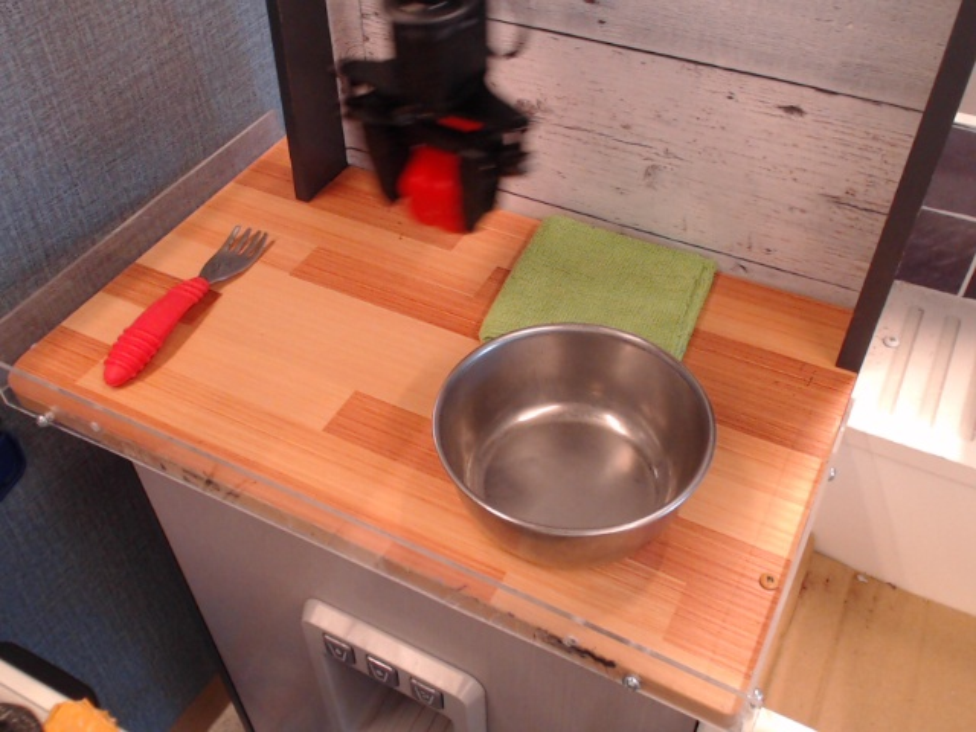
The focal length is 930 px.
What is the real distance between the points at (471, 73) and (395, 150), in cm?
6.1
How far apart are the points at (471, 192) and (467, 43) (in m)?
0.068
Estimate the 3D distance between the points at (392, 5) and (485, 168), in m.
0.083
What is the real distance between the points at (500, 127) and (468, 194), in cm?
4.1
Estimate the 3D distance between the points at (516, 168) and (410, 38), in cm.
7.4
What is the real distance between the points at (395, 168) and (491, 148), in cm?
6.4
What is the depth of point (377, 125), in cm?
44.6
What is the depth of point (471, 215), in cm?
45.6
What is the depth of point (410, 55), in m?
0.410
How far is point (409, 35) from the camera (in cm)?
40.2
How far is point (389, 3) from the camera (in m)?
0.395
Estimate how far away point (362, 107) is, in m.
0.456
